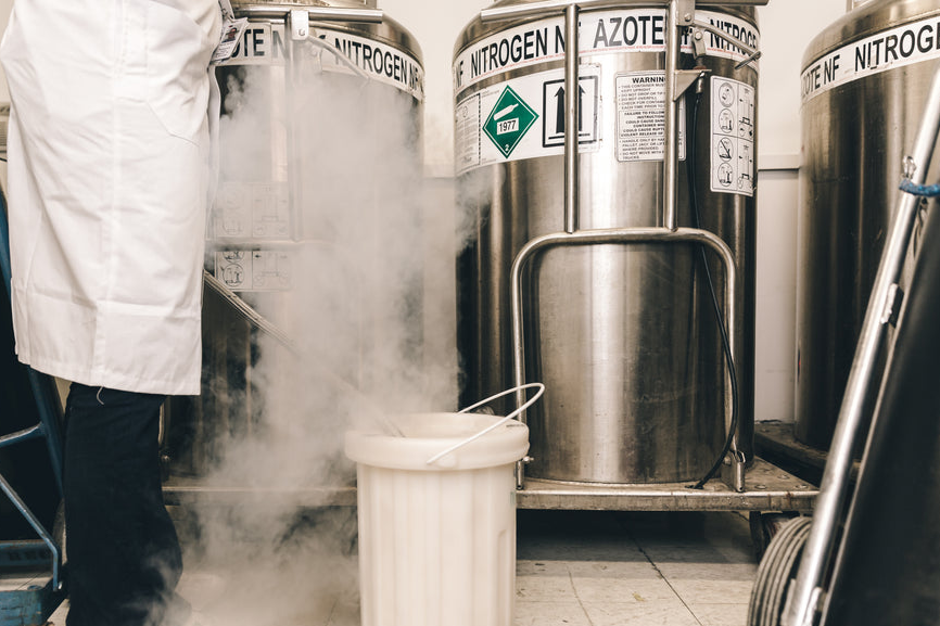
[request] Is the black cable at (711, 288) set back farther from the camera than the white plastic bucket at (437, 544)?
[a] Yes [b] No
[reply] a
[request] Is the surface at (115, 33) set back farther from the camera than the green hazard diamond placard at (509, 122)?
[a] Yes [b] No
[reply] b
[request] Is the surface at (469, 471) set back farther from the camera than the tank base pallet at (555, 497)?
[a] Yes [b] No
[reply] b
[request] Is the surface at (173, 289) set back farther from the camera than the surface at (282, 106)?
[a] No [b] Yes
[reply] a
[request] If you stretched a string from the surface at (469, 471) straight to the tank base pallet at (555, 497), how long would it be?
[a] 0.5 m [b] 0.2 m
[reply] a
[request] The black cable at (711, 288) to the green hazard diamond placard at (509, 122), how far?
[a] 0.3 m [b] 0.5 m
[reply] b
